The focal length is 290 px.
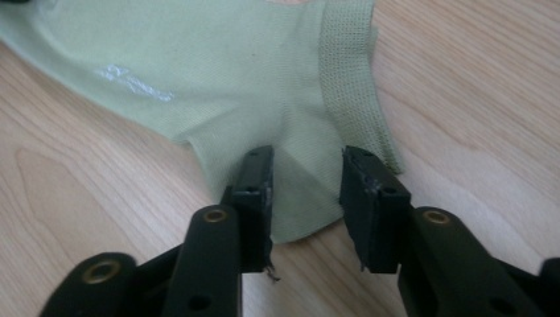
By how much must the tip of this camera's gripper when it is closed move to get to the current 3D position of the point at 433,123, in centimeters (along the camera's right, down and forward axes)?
(5.4, -2.1, 0.4)

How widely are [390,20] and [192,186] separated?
113 millimetres

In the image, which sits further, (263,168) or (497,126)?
(497,126)

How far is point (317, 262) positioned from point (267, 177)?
0.156 ft

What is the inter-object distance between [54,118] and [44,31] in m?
0.038

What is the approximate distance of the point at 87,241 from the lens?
0.380 feet

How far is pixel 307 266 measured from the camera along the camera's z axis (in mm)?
108

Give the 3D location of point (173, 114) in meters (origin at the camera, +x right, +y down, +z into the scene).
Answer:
(-0.038, -0.016, 0.103)

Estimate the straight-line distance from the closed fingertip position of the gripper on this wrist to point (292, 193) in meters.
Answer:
0.017

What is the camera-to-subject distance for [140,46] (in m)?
0.115

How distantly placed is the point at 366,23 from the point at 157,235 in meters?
0.111

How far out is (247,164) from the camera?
8.6 cm

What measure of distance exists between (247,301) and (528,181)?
11.7cm

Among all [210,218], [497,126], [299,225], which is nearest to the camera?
[210,218]

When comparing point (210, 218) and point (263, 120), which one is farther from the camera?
point (263, 120)

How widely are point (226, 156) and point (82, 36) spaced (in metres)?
0.087

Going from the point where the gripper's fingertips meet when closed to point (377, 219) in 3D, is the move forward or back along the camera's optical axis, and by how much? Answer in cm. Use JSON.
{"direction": "back", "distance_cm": 4.1}

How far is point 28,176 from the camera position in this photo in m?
0.124

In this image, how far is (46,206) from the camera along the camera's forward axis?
12.0cm

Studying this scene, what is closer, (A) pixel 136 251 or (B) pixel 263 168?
(B) pixel 263 168

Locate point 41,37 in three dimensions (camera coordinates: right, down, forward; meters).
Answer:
(-0.103, -0.052, 0.123)

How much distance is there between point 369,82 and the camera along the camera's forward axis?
0.098m

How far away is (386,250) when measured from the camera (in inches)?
2.92

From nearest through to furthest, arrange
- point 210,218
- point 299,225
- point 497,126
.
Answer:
point 210,218
point 299,225
point 497,126

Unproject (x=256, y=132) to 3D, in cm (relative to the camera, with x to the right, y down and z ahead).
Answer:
(-0.8, -0.9, 10.0)

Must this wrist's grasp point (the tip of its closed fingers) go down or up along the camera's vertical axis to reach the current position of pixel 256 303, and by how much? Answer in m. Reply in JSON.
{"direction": "down", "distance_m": 0.047}

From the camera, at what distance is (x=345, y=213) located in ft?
0.299
